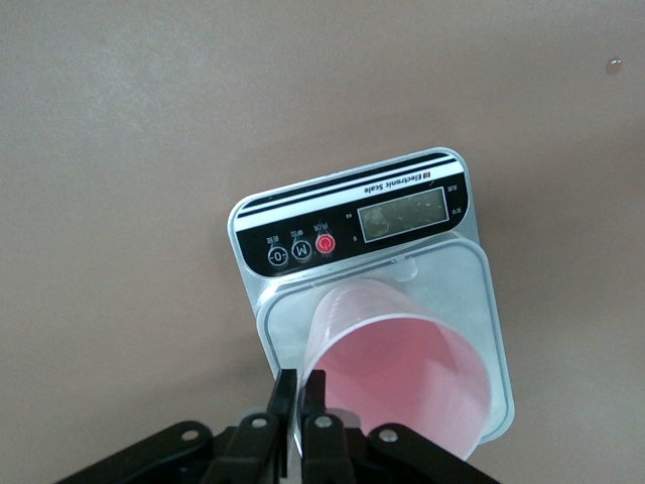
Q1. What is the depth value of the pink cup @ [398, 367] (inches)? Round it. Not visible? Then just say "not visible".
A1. 9

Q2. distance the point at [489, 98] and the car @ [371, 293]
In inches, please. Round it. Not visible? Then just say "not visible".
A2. not visible

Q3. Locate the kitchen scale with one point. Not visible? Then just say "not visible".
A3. [354, 217]

